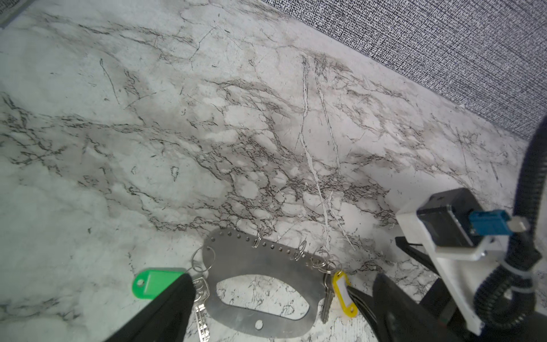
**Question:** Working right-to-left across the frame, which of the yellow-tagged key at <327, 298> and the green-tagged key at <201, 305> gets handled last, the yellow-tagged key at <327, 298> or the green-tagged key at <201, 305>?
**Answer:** The green-tagged key.

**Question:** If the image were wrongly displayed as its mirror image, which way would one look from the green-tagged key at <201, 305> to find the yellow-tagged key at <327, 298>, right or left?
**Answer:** Left.

